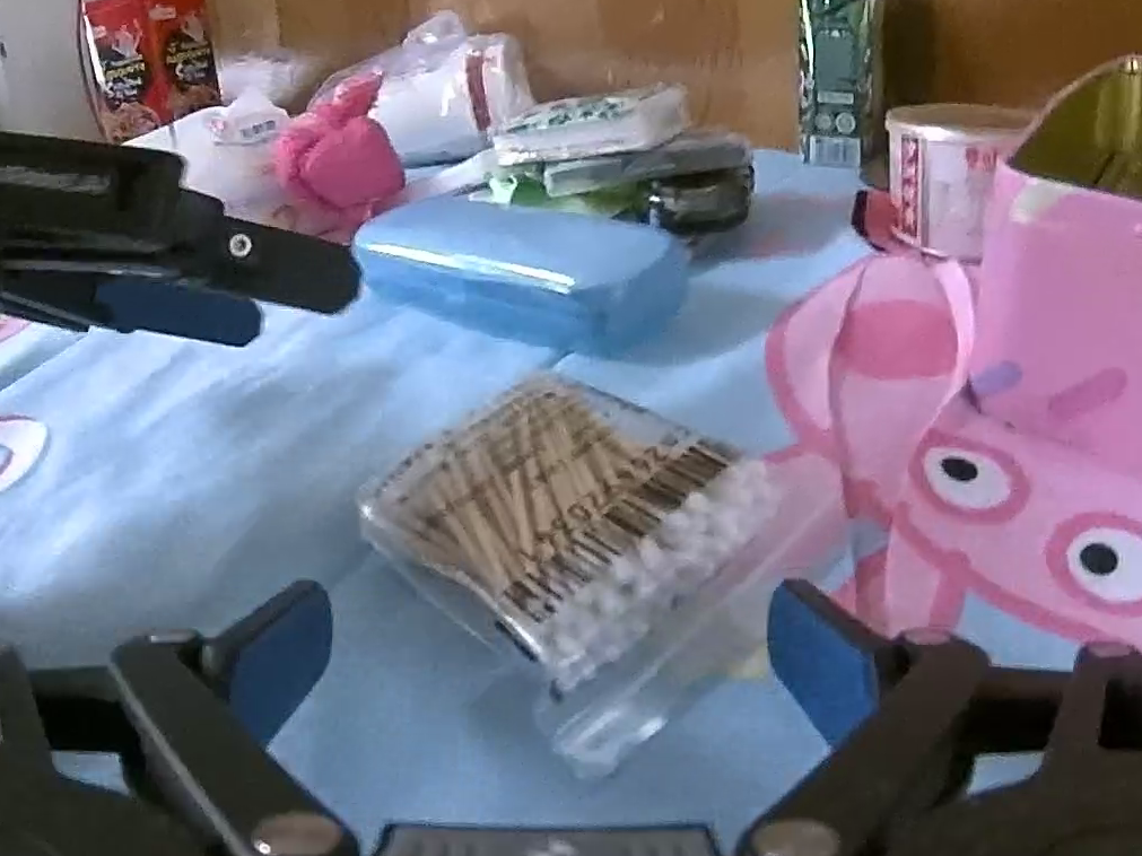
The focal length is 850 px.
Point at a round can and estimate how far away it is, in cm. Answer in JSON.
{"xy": [941, 178], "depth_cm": 30.3}
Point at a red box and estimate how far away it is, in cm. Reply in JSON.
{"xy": [149, 54], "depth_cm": 60.5}
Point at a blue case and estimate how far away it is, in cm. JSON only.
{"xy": [523, 274], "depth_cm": 27.0}
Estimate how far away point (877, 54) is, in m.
0.478
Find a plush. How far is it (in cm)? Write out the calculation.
Position in the image: (337, 162)
Endpoints: (282, 190), (387, 137)
Size in pixels = sqrt((387 - 282)^2 + (190 - 137)^2) = 118 px
Physical size: about 5.9 cm
Depth = focal length * physical size / size in pixels = 850 * 5.9 / 118 = 42.5 cm
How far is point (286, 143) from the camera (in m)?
0.390
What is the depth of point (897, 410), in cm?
22.1
